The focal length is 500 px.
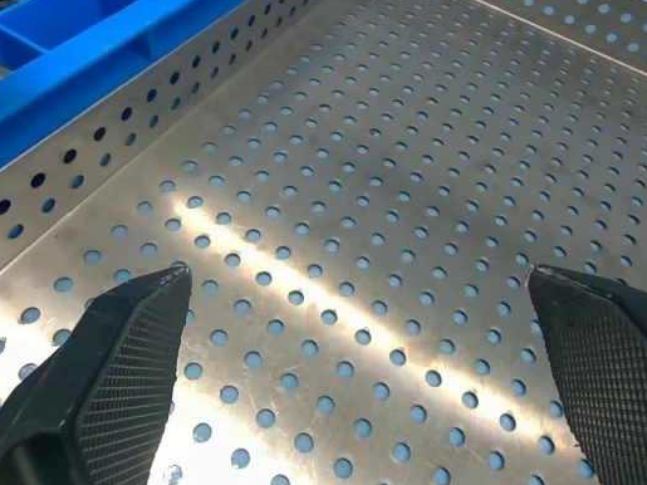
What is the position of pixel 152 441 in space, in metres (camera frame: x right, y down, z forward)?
(-0.028, 0.032, 0.081)

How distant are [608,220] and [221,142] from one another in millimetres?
214

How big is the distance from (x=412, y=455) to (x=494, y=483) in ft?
0.11

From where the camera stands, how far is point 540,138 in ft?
1.00

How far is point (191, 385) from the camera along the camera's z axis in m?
0.19

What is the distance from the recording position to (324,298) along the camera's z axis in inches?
8.56

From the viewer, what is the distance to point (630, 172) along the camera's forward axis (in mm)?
303

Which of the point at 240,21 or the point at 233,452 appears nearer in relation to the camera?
the point at 233,452

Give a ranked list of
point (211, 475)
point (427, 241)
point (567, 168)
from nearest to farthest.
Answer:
point (211, 475) < point (427, 241) < point (567, 168)

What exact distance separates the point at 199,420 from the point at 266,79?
0.19 metres

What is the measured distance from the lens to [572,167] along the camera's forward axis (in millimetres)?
296

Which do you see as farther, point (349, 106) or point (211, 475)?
point (349, 106)

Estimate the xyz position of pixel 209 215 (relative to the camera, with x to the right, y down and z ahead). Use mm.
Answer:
(-53, -13, 227)

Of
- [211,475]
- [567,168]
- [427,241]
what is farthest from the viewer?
[567,168]

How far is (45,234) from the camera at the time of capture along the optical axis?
20.4 centimetres

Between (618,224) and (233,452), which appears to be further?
(618,224)

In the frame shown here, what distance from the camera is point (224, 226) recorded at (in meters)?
0.23

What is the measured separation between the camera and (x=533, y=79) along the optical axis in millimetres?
339

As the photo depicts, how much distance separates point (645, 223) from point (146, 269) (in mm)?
265

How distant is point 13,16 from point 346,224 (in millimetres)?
176

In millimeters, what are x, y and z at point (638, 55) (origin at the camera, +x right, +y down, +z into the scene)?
(225, -134, 357)

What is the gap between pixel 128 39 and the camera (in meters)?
0.19

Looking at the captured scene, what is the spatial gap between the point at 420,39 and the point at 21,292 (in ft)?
0.94
